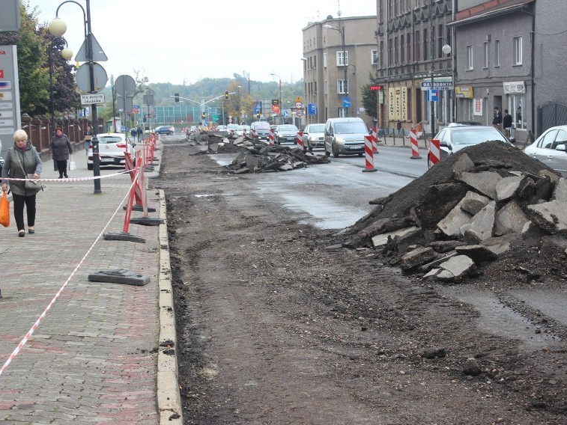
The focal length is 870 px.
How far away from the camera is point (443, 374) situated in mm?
6166

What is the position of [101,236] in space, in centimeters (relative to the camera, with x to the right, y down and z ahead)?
(-283, 37, 1356)

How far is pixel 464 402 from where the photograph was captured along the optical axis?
5530 mm

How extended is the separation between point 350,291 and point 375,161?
2619 centimetres

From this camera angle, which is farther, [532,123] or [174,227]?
[532,123]

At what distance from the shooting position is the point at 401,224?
11.9 m

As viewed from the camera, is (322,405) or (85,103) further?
(85,103)

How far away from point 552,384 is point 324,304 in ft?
10.7

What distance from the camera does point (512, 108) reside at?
4943 cm

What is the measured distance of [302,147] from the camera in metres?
43.8

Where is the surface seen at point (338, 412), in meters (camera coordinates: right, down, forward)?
(0.34, 1.25, 5.43)

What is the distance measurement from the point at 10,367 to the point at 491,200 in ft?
23.9

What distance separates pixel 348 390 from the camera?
5876 millimetres

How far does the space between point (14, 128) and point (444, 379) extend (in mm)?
12833

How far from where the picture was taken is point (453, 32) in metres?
58.4

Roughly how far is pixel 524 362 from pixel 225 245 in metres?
7.53

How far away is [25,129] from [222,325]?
114 feet

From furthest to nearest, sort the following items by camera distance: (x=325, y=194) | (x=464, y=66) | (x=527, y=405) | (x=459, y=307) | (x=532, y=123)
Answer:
(x=464, y=66) → (x=532, y=123) → (x=325, y=194) → (x=459, y=307) → (x=527, y=405)

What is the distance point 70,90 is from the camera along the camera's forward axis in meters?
59.2

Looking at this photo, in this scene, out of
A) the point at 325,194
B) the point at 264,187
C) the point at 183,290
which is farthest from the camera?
the point at 264,187

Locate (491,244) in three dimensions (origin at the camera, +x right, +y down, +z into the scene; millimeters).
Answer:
(2464, 377, 10341)

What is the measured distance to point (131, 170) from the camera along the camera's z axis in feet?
54.1

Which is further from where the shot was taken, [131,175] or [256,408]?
[131,175]
